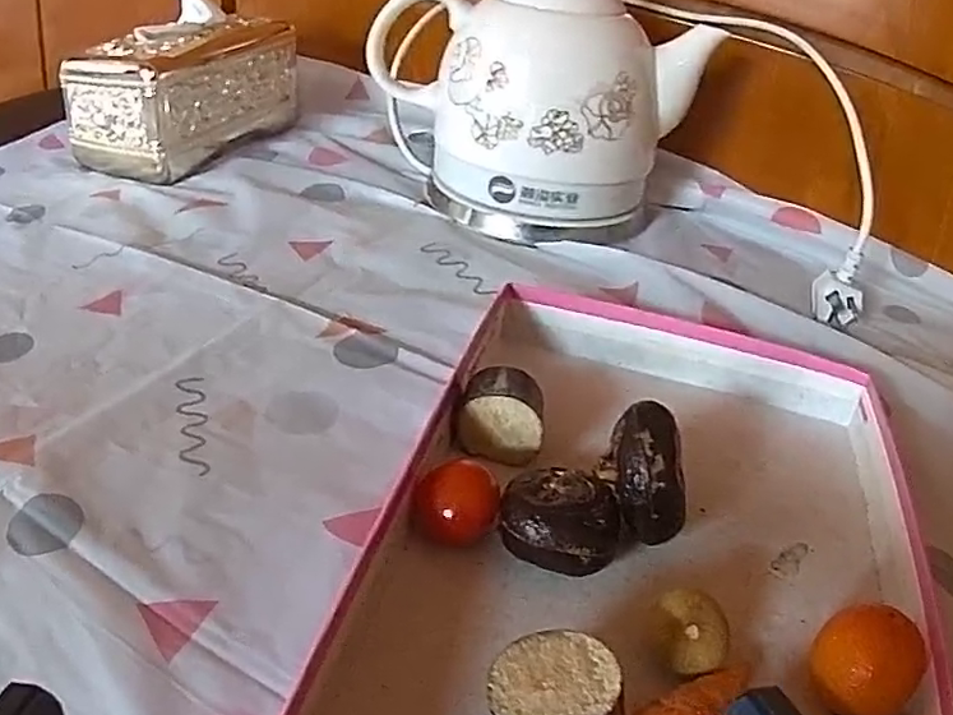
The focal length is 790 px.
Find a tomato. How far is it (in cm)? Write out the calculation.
Pixel: (454, 498)
Opposite edges: (447, 547), (464, 456)
Size in pixels = √((464 − 447)² + (547 − 456)²) = 93 px
Real size ≈ 3.0 cm
Distance = focal length × real size ÷ size in pixels = 790 × 3.0 ÷ 93 = 25.5 cm
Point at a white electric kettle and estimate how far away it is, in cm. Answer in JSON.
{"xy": [544, 105], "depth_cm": 42.1}
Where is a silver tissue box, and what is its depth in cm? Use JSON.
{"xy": [177, 95], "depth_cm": 50.7}
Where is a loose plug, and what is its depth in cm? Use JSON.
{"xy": [837, 301], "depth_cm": 41.7}
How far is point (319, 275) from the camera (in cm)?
42.7
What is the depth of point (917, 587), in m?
0.226
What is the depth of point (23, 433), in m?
0.309
